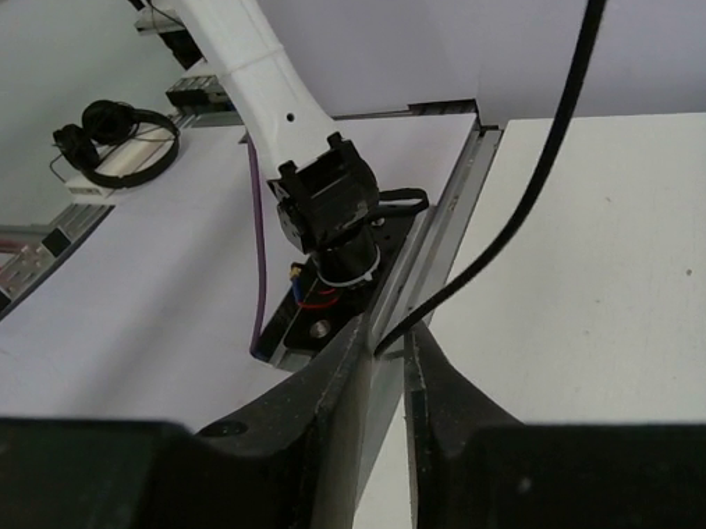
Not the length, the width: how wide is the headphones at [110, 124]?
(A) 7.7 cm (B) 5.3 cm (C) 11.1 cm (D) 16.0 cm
D
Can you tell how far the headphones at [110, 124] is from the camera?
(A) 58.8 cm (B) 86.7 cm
B
